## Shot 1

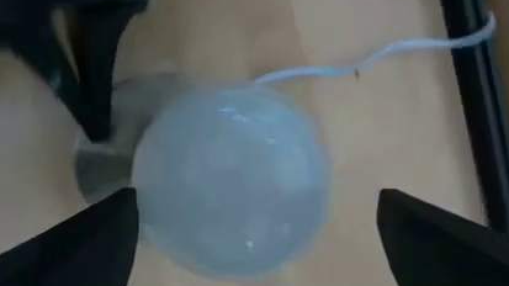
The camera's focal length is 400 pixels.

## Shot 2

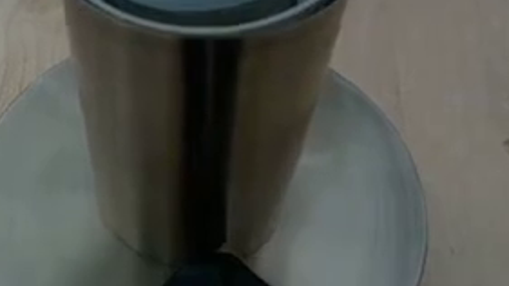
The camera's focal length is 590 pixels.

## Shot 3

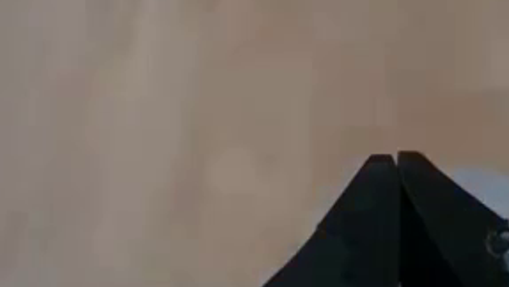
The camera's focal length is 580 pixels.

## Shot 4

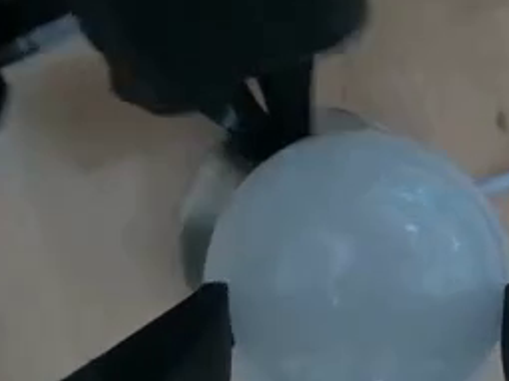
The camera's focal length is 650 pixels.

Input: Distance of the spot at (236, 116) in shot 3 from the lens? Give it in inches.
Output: 9 in.
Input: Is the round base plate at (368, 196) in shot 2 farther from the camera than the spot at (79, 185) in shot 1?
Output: No.
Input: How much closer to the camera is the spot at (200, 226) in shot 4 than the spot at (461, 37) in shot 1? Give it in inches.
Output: 3 in.
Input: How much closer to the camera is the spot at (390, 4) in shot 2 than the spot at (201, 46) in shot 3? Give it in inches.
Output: 3 in.
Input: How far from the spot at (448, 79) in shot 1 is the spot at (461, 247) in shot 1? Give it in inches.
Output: 11 in.
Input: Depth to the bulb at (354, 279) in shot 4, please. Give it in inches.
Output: 4 in.
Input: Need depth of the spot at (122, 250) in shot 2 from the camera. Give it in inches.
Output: 5 in.
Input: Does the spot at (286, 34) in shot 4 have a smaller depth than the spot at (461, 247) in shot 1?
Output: No.
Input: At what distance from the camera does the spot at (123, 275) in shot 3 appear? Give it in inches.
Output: 9 in.
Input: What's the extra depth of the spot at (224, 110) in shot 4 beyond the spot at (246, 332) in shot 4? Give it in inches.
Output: 3 in.
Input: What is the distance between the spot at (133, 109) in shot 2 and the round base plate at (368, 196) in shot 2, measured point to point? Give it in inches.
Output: 3 in.
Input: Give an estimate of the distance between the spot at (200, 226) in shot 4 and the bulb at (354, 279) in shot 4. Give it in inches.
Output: 6 in.
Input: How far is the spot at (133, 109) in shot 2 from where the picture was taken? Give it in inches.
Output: 3 in.
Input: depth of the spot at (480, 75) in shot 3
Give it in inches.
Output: 8 in.
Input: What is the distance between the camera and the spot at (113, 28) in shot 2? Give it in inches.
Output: 3 in.
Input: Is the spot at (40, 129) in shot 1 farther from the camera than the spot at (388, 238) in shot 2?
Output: Yes.
